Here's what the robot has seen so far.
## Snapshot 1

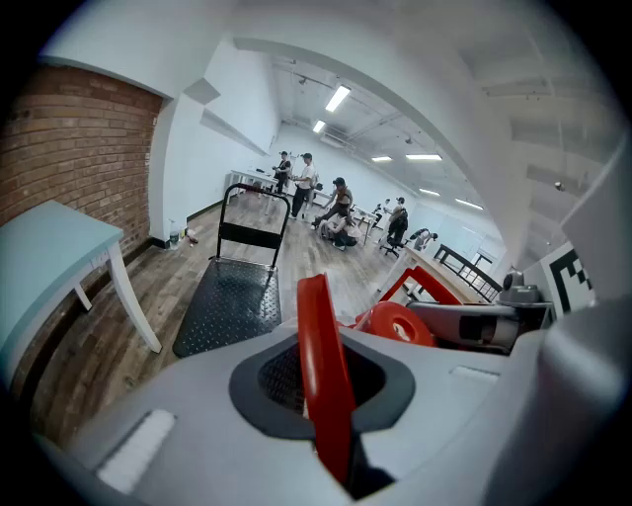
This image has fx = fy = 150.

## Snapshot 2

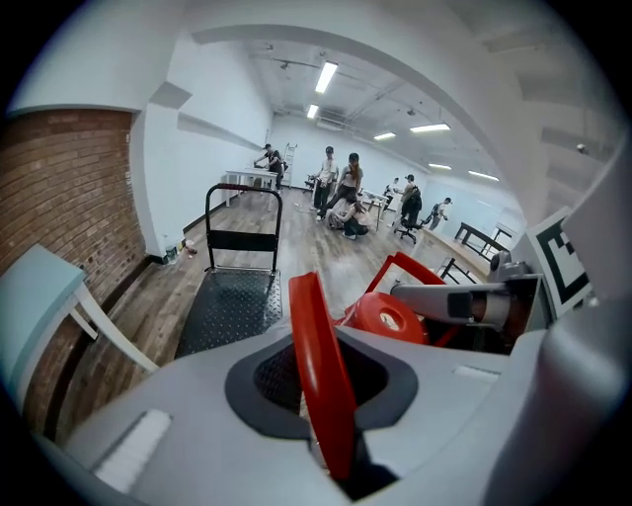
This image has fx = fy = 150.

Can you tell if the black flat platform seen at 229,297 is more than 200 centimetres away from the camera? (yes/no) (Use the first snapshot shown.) No
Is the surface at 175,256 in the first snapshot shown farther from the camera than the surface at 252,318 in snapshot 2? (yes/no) Yes
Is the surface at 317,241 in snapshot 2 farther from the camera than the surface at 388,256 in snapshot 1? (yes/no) No
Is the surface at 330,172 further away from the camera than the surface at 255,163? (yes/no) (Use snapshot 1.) Yes
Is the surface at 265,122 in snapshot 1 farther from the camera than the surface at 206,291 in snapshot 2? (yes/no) Yes
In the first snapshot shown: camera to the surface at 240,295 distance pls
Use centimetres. 93 centimetres
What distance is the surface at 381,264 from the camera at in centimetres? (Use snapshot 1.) 302 centimetres
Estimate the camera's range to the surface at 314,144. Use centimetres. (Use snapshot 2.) 492 centimetres
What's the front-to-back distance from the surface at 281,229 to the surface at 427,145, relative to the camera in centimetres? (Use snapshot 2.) 190 centimetres
